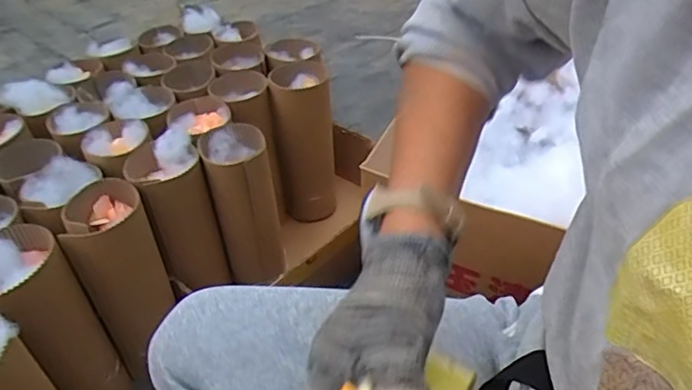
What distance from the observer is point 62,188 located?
653 millimetres

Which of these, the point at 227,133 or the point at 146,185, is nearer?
the point at 146,185

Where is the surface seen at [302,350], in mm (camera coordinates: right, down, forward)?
(-34, 122, 419)

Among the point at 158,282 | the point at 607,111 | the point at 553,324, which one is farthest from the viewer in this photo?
the point at 158,282

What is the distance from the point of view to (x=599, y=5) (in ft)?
0.77

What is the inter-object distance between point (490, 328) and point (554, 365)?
13.4 cm

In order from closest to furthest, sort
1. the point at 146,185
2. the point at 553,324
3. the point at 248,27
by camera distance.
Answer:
the point at 553,324, the point at 146,185, the point at 248,27

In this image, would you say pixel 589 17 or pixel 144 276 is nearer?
pixel 589 17

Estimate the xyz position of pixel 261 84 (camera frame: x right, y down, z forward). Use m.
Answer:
(-0.132, -0.174, 0.843)

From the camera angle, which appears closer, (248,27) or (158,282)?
(158,282)

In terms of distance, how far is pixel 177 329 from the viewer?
42.5 centimetres

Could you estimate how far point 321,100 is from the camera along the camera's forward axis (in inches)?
34.03

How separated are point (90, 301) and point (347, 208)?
0.47 meters

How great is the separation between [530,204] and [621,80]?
28.90 inches

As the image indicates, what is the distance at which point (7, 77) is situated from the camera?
4.074 ft

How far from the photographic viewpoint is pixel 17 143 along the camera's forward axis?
71.1 cm

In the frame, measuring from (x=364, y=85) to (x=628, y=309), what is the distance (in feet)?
4.24

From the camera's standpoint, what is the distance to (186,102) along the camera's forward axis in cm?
78.9

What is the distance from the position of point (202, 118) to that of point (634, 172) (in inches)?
26.79

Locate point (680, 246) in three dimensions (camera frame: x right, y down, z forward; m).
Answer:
(0.107, 0.017, 0.172)

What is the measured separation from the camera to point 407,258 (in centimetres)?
27.8

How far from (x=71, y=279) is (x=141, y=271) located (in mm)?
91

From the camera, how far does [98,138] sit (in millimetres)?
709
